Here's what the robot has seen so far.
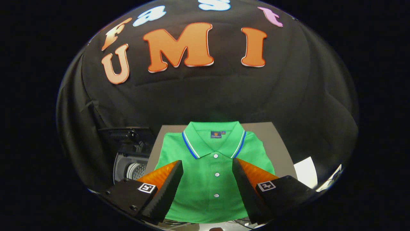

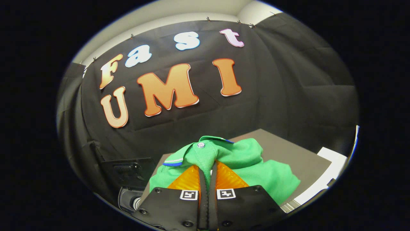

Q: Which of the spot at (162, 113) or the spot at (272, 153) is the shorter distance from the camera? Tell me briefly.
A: Should be the spot at (272, 153).
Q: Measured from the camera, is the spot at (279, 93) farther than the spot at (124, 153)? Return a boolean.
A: True
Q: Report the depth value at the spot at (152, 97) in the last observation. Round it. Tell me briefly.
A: Depth: 60 cm.
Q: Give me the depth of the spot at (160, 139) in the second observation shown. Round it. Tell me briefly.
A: Somewhere near 65 cm.
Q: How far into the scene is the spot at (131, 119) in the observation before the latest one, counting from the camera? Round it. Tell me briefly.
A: About 77 cm from the camera.
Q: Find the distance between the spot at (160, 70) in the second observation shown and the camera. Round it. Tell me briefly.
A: Roughly 59 cm.
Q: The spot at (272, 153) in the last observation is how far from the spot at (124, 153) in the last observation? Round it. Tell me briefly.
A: It's about 99 cm.
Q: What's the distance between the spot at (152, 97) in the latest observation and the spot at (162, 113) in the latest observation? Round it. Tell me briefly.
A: Just about 14 cm.
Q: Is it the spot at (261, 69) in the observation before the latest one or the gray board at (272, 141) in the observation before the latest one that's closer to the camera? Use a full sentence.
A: The gray board at (272, 141) in the observation before the latest one is nearer the lens.
